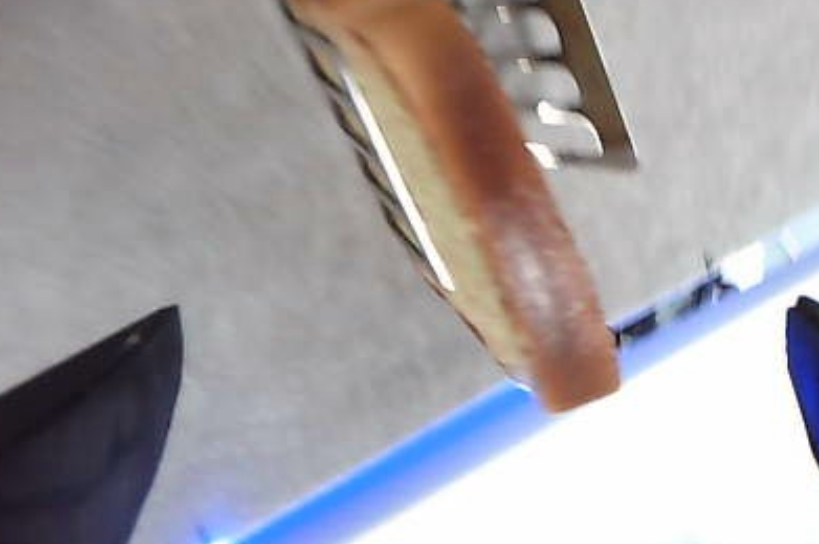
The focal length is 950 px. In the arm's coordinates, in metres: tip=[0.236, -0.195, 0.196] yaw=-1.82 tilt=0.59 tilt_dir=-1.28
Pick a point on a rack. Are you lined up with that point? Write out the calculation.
Rack: at (524, 47)
Going straight down, the gripper lands at: (177, 204)
Gap right in the image ~ 0.124 m
Gap up in the image ~ 0.048 m
Image right, in the arm's axes = (cos(yaw), sin(yaw)) = (cos(-1.82), sin(-1.82)) = (-0.247, -0.969)
Image up, in the arm's axes = (-sin(yaw), cos(yaw)) = (0.969, -0.247)
Move = gap right * image right + gap up * image up = 0.124 * (-0.247, -0.969) + 0.048 * (0.969, -0.247) = (0.016, -0.132) m
Target = tip + move = (0.236, -0.195) + (0.016, -0.132) = (0.252, -0.327) m
Distance to move = sqrt(0.016**2 + (-0.132)**2) = 0.133 m
Lined up (within 0.02 m)? 0.133 >= 0.02, so no
